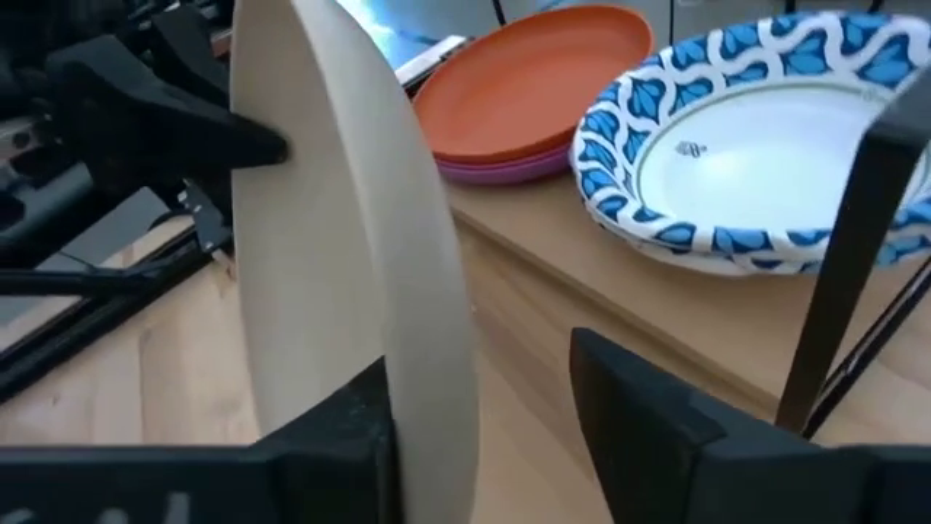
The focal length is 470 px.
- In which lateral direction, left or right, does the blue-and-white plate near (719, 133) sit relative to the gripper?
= right
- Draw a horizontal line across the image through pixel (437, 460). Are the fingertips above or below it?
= above
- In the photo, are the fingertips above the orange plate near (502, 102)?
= nope
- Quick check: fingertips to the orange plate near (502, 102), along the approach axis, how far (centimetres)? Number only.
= 32.5
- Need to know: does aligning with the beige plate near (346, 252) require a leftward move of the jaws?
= yep
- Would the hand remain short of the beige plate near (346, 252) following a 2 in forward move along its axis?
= yep
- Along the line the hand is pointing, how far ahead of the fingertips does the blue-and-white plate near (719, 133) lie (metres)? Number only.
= 0.202
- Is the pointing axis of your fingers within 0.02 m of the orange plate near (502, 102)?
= nope
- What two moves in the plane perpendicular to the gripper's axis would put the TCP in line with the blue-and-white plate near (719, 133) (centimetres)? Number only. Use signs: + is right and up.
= (14.6, 3.1)
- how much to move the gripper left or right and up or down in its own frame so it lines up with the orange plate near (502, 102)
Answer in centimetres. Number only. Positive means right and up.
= (2.2, 4.5)
